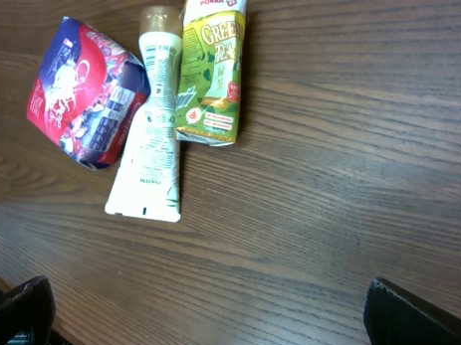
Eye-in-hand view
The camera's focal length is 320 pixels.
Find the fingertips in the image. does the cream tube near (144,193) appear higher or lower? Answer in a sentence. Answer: In the image, the cream tube near (144,193) appears higher than the fingertips.
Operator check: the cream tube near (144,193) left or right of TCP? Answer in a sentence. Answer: Horizontally, the cream tube near (144,193) is offset from the gripper to the left.
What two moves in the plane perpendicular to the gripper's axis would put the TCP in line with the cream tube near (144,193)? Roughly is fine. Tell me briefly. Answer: You'd move 6 cm to the left and 8 cm down.
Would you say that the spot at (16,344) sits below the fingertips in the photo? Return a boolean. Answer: True.
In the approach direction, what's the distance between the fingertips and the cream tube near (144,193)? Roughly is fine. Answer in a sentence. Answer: Moving straight along its axis, the tool tip reaches the level of the cream tube near (144,193) after 22 cm.
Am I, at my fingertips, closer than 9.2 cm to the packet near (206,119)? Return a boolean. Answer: false
